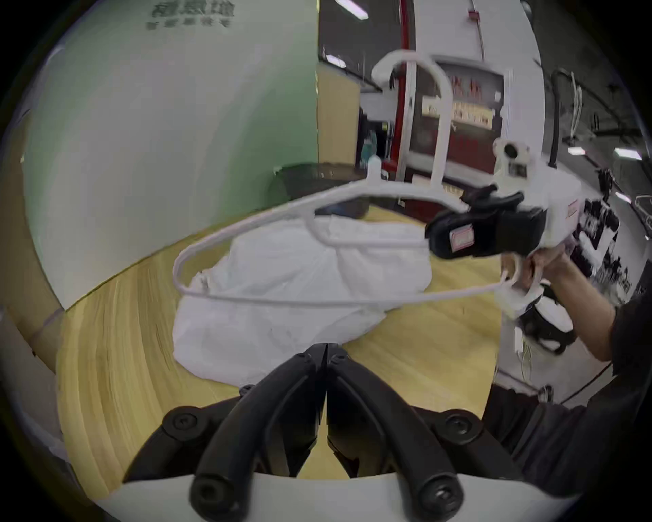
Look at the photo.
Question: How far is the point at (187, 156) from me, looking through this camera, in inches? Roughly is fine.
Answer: 16

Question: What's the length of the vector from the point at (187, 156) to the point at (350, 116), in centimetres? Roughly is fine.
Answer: 90

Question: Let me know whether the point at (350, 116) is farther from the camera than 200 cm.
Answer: No

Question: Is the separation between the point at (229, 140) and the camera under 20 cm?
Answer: No

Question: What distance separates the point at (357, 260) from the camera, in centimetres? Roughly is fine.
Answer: 41

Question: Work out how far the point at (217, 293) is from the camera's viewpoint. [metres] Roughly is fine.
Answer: 0.31

